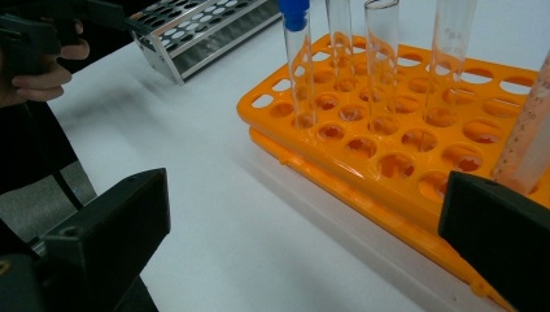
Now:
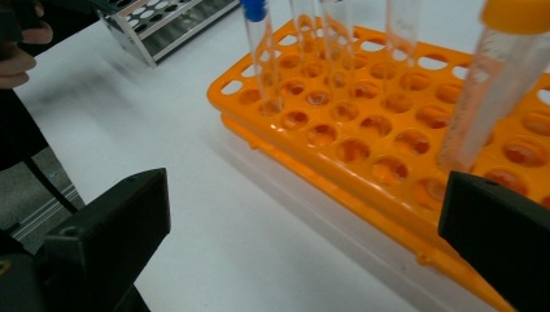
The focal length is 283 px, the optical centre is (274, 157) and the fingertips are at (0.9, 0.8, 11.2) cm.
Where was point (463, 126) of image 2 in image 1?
[522, 143]
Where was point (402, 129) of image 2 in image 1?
[449, 143]
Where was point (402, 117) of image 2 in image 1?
[448, 131]
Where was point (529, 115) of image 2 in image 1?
out of view
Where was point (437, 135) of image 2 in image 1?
[489, 151]
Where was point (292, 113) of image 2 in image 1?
[325, 128]
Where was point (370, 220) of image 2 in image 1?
[411, 241]
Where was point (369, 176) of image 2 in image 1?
[413, 192]
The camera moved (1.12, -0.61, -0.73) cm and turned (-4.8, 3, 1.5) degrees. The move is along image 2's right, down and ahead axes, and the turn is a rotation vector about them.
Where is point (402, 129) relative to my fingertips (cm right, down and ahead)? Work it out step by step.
In image 1: (449, 143)
Lens distortion: small
Corrected for the turn = (449, 143) rotated by (4.8, -3, -1.5) degrees = (430, 116)
Parallax in x = 430 - 402 = 28 px
Pixels from centre = 430 - 274 = 156 px
Depth = (focal length · move right - pixels from centre · move ahead) / parallax = (283 · 1.12 - 156 · (-0.73)) / 28 = (316.96 - (-113.88)) / 28 = 430.84 / 28 = 15.4 cm
Right of the camera = (x - centre x) · depth / focal length = (402 - 274) · 15.4 / 283 = 7.0 cm
Down from the camera = (y - centre y) · depth / focal length = (129 - 157) · 15.4 / 283 = -1.5 cm
From the fingertips = (right, down, depth) - fingertips = (7.0, -1.5, 15.4) - (0.9, 0.8, 11.2) = (6.1, -2.3, 4.2) cm
Is that point where the fingertips would close? no
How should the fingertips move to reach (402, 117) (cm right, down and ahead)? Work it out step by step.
In image 1: (448, 131)
Lens distortion: small
Corrected for the turn = (448, 131) rotated by (4.8, -3, -1.5) degrees = (429, 104)
Parallax in x = 429 - 402 = 27 px
Pixels from centre = 429 - 274 = 155 px
Depth = (focal length · move right - pixels from centre · move ahead) / parallax = (283 · 1.12 - 155 · (-0.73)) / 27 = (316.96 - (-113.15)) / 27 = 430.11 / 27 = 15.9 cm
Right of the camera = (x - centre x) · depth / focal length = (402 - 274) · 15.9 / 283 = 7.2 cm
Down from the camera = (y - centre y) · depth / focal length = (117 - 157) · 15.9 / 283 = -2.2 cm
From the fingertips = (right, down, depth) - fingertips = (7.2, -2.2, 15.9) - (0.9, 0.8, 11.2) = (6.3, -3.0, 4.7) cm
Is that point where the fingertips would close? no
